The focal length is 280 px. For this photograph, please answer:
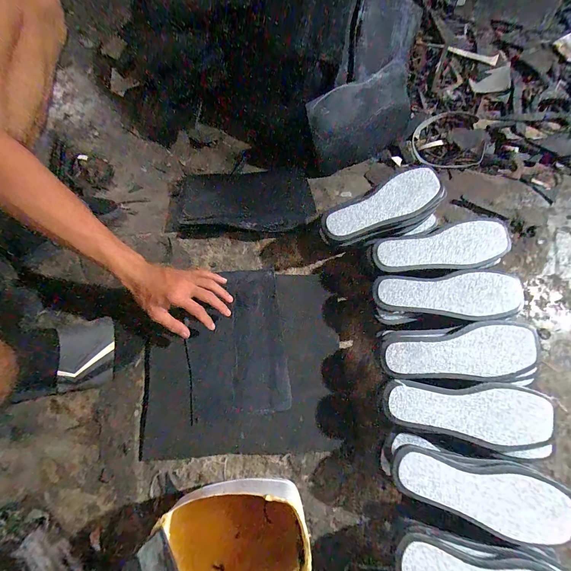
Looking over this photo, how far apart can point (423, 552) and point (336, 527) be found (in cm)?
12.6

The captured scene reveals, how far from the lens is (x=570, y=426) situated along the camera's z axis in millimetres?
491

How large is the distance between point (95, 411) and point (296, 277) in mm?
420

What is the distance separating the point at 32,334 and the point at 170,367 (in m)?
0.216

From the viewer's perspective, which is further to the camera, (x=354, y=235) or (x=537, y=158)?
(x=537, y=158)

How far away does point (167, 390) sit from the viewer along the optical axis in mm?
506

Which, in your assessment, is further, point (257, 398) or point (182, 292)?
point (257, 398)

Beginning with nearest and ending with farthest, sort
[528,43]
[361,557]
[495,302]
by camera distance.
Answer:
[361,557]
[495,302]
[528,43]

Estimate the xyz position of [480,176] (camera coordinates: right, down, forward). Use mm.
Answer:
(455, -255, 663)

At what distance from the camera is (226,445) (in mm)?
484

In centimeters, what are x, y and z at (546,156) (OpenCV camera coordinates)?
(64.2, -31.6, 69.7)

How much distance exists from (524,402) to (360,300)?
27.0 cm

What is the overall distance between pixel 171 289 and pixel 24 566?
17.72 inches

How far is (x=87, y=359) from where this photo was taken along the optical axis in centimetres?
46.7

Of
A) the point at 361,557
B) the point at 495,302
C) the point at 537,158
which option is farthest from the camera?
the point at 537,158

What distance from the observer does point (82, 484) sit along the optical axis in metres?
0.452

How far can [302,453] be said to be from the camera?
0.473 meters

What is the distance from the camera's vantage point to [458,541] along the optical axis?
0.379 m

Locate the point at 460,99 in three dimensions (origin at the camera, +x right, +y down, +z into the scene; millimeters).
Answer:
(459, -488, 747)

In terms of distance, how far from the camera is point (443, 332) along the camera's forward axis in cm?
45.5

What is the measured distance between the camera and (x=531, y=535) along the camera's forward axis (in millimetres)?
362

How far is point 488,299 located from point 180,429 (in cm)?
56.2
